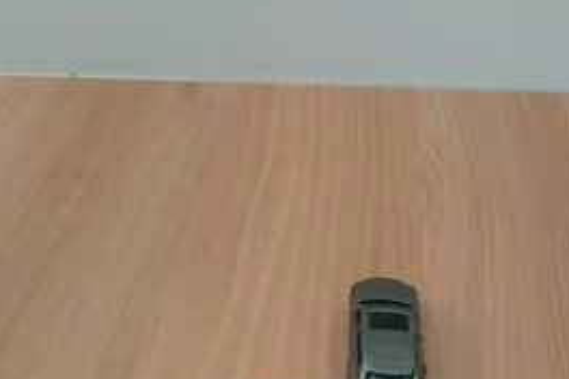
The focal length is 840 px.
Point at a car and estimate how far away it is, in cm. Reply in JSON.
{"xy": [386, 377], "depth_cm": 27.7}
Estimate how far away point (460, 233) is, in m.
0.373
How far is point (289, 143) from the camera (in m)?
0.434
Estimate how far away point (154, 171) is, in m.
0.411
